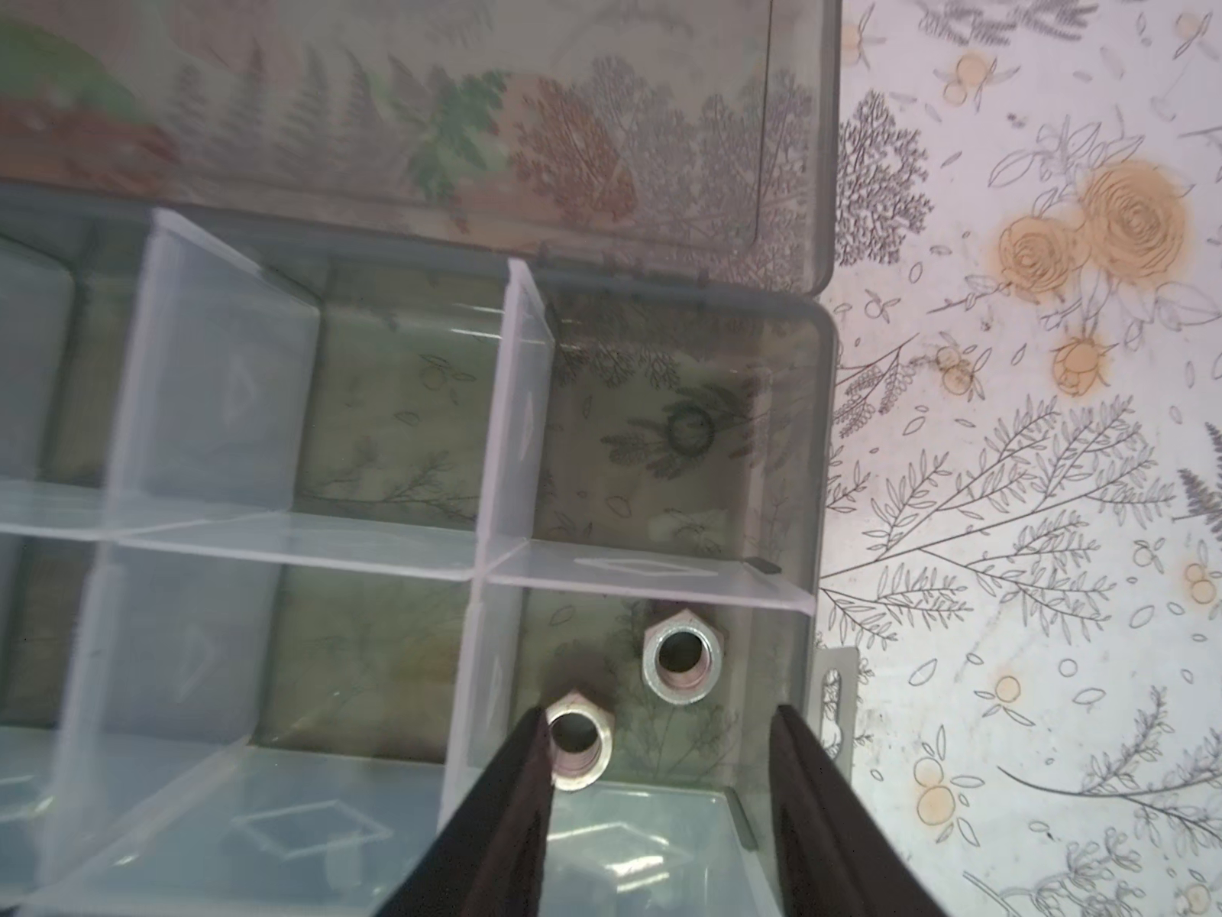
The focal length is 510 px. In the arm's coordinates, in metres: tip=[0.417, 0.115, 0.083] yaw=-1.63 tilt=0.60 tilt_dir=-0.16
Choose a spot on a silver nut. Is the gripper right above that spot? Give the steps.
Silver nut: pixel (681, 641)
Going straight down, the gripper lands at: (649, 664)
Gap right in the image ≈ 0.011 m
Gap up in the image ≈ 0.004 m
Image right, in the arm's axes = (cos(yaw), sin(yaw)) = (cos(-1.63), sin(-1.63)) = (-0.059, -0.998)
Image up, in the arm's axes = (-sin(yaw), cos(yaw)) = (0.998, -0.059)
Move = gap right * image right + gap up * image up = 0.011 * (-0.059, -0.998) + 0.004 * (0.998, -0.059) = (0.003, -0.011) m
Goal = tip + move = (0.417, 0.115) + (0.003, -0.011) = (0.420, 0.104) m
Length of the move = sqrt(0.003^2 + (-0.011)^2) = 0.011 m
Lined up (within 0.02 m)? 0.011 < 0.02, so yes
